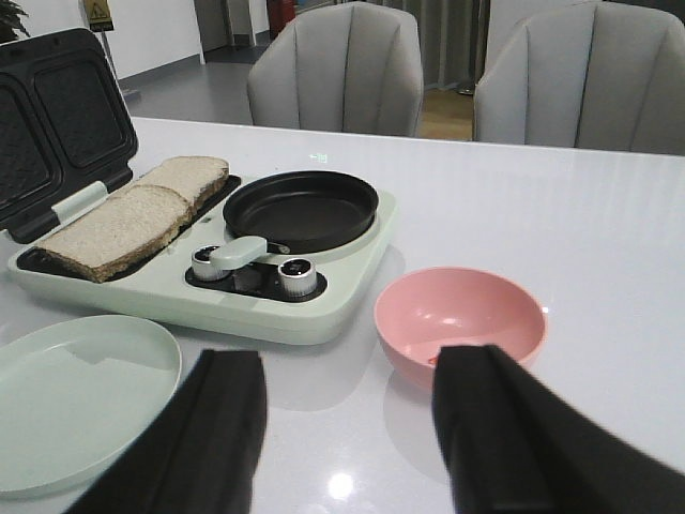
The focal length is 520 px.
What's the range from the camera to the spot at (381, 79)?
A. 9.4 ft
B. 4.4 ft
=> B
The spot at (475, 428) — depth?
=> 0.3 ft
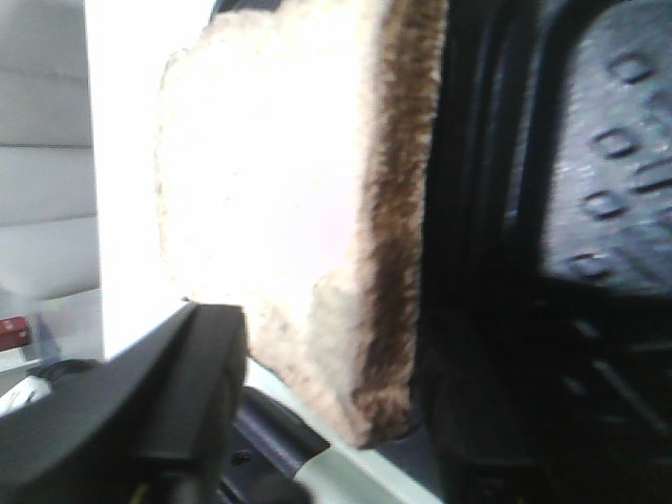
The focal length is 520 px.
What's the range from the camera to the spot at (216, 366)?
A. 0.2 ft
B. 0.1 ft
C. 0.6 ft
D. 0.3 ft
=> D
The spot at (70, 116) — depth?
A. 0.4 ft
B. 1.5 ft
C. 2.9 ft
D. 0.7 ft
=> C
